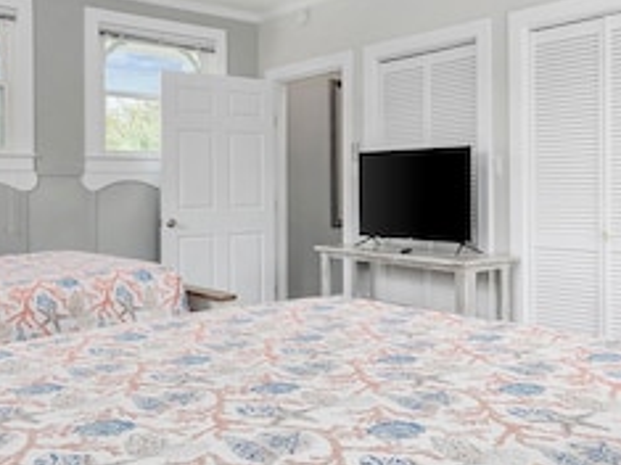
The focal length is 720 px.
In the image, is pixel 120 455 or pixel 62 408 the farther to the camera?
pixel 62 408

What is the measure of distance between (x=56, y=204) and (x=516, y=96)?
3098mm

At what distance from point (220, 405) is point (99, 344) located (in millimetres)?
621

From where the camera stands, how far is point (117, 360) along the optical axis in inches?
65.2

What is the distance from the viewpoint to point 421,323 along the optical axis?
192cm

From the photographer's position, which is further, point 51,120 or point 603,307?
point 51,120

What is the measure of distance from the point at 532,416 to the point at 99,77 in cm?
462

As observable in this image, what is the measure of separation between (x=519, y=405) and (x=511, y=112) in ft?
9.94

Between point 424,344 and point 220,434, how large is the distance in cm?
68

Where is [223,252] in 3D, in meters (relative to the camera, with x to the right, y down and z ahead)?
(-0.60, 0.13, 5.40)

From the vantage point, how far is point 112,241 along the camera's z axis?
5305mm

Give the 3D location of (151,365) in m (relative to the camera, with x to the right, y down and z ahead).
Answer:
(-0.33, 0.28, 1.60)

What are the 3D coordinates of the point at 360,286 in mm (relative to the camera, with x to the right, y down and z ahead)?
(383, 370, 5089)

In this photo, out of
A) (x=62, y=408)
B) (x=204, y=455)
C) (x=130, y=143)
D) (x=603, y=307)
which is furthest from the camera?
(x=130, y=143)

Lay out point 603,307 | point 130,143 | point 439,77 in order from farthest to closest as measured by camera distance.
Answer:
point 130,143, point 439,77, point 603,307

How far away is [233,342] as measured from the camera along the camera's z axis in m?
1.79

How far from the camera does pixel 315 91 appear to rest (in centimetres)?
668

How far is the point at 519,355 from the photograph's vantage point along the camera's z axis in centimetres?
155

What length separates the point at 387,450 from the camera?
104cm

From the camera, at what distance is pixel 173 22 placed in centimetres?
550

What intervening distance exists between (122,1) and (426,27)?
7.36 feet

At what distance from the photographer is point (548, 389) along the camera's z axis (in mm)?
1298
